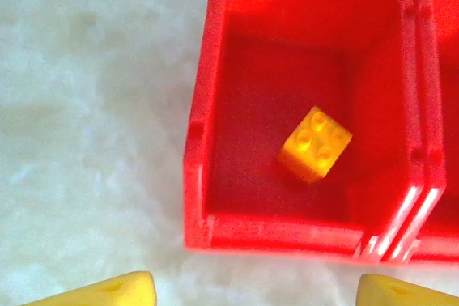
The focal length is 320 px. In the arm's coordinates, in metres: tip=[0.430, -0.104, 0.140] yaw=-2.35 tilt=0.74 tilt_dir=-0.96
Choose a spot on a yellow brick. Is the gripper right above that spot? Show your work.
Yellow brick: at (316, 145)
Going straight down, the gripper lands at: (224, 273)
Gap right in the image ≈ 0.051 m
Gap up in the image ≈ 0.077 m
Image right, in the arm's axes = (cos(yaw), sin(yaw)) = (cos(-2.35), sin(-2.35)) = (-0.703, -0.711)
Image up, in the arm's axes = (-sin(yaw), cos(yaw)) = (0.711, -0.703)
Move = gap right × image right + gap up × image up = 0.051 × (-0.703, -0.711) + 0.077 × (0.711, -0.703) = (0.019, -0.090) m
Goal = tip + move = (0.430, -0.104) + (0.019, -0.090) = (0.449, -0.194) m
Length of the move = √(0.019² + (-0.090)²) = 0.092 m
Lined up (within 0.02 m)? 0.092 ≥ 0.02, so no
